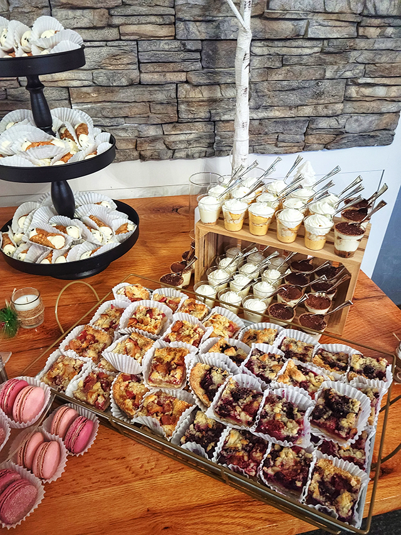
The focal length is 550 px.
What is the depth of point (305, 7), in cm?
99.0
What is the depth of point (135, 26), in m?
0.97
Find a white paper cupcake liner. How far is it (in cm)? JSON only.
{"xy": [361, 417], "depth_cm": 62.8}
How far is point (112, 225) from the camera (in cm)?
91.8
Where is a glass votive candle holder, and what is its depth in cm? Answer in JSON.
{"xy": [28, 307], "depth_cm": 80.2}
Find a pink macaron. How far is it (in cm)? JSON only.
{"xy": [46, 460], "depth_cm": 60.5}
